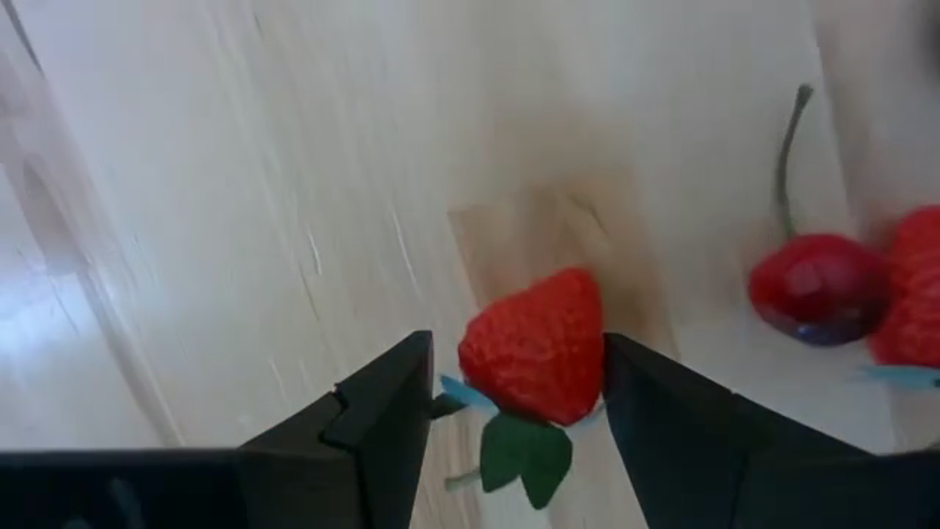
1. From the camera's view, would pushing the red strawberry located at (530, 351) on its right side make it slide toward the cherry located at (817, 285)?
no
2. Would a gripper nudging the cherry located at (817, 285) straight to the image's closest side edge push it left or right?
right
